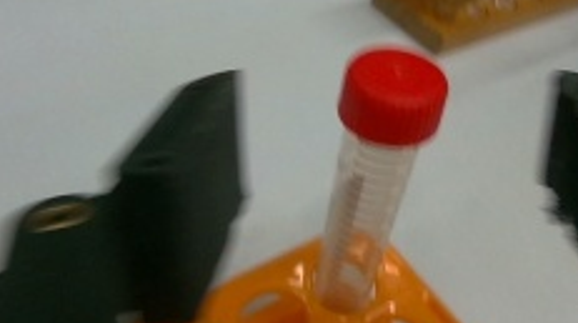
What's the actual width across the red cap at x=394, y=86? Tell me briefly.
It's about 19 mm across.
